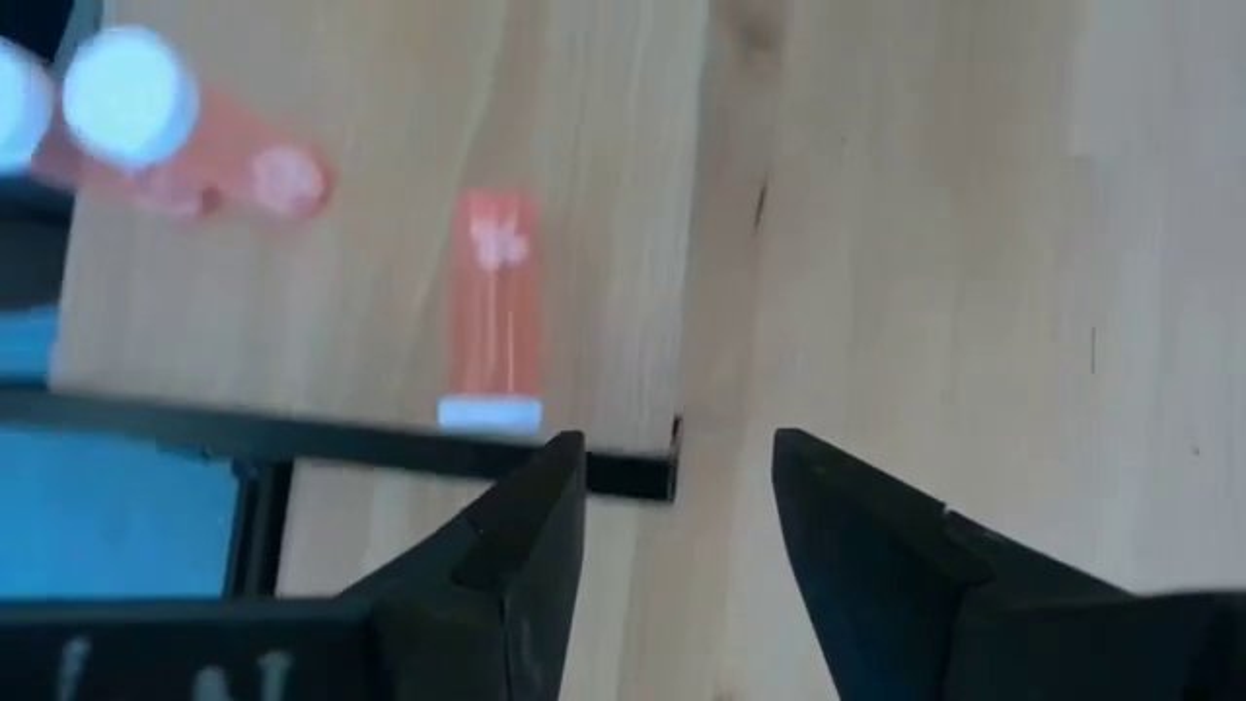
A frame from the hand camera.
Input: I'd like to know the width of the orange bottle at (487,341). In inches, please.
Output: About 1.0 in, judging by the image.
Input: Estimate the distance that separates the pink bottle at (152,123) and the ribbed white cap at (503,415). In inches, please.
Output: Around 4.0 in, point to point.
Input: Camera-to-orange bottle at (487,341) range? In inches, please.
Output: About 7.1 in.
